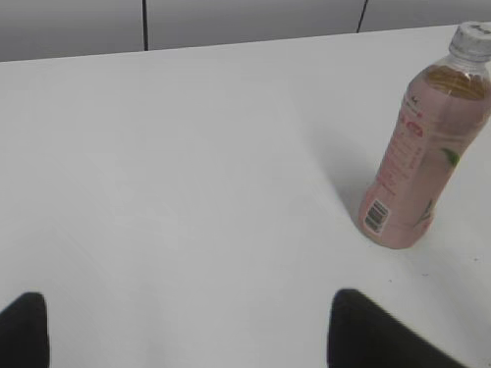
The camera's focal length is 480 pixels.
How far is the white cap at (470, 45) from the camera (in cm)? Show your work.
Physical size ~ 2.6 cm
Edge pixels: (470, 22), (470, 60)
Size in pixels = 60 - 22 = 38 px
Depth = focal length * physical size / size in pixels = 480 * 2.6 / 38 = 32.8 cm
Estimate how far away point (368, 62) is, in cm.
64.7
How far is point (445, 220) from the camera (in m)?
0.443
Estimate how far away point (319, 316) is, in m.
0.367
